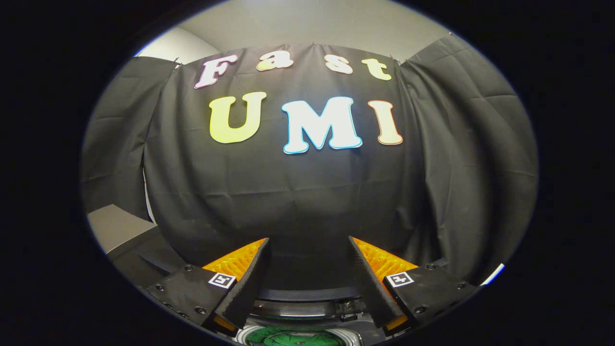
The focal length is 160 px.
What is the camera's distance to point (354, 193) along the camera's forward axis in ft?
2.29

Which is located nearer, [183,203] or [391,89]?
[183,203]

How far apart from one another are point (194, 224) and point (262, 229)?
15.71 inches

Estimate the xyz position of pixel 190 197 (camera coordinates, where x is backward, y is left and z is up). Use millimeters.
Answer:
(-636, 622, -105)

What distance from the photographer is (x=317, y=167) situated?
683 mm

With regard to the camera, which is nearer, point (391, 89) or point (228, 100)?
point (228, 100)

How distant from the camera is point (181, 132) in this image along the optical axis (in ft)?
1.97

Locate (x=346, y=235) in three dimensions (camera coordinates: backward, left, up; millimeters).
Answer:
(-703, -170, -308)

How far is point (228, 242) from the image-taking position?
26.48 inches

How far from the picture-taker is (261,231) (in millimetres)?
677

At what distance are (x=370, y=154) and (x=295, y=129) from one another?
1.231 feet

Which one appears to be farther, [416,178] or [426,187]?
[416,178]

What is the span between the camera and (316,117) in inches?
26.88

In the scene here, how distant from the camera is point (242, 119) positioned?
686mm

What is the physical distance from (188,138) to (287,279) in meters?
1.02

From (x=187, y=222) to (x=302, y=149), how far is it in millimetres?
763

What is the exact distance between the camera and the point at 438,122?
1.963 feet

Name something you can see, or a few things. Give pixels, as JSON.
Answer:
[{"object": "washing machine", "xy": [307, 315]}, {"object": "green mass", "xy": [293, 337]}]
